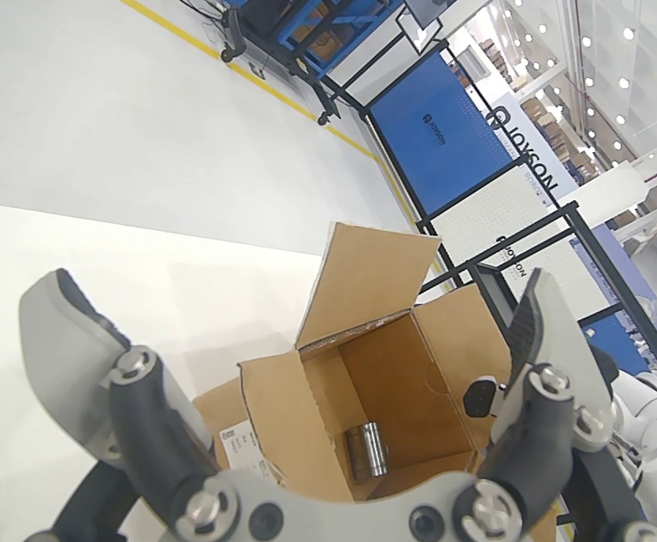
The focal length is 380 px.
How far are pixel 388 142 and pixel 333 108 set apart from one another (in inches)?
34.51

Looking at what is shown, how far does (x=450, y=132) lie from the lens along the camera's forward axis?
11.128ft

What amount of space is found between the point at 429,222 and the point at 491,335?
10.046 feet

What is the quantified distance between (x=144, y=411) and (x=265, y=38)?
3.037m

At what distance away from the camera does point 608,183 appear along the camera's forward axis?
4.487 m

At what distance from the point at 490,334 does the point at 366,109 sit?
3.839m

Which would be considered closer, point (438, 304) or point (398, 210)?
point (438, 304)

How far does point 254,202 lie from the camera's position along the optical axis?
1.868 m

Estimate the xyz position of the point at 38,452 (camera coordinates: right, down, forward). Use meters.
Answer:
(-0.227, 0.142, 0.297)

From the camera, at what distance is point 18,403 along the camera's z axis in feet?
0.992

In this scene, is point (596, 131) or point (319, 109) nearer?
point (319, 109)

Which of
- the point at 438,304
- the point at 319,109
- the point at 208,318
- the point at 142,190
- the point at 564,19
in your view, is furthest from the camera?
the point at 564,19

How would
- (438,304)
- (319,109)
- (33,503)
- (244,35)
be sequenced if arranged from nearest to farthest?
(33,503)
(438,304)
(244,35)
(319,109)

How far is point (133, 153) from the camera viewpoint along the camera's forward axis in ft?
4.795

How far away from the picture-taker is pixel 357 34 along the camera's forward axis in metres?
3.077

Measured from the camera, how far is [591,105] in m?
5.459

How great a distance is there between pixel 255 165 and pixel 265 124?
0.463 meters

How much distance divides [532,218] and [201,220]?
261.1 cm

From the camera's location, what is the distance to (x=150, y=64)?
5.844 feet

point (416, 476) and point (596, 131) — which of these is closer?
point (416, 476)

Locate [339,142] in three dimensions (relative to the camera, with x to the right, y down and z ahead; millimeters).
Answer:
(89, -1084, 3135)

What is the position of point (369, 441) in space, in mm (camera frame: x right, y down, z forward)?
(60, 250, 556)

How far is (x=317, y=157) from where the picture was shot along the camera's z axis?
266.5 cm
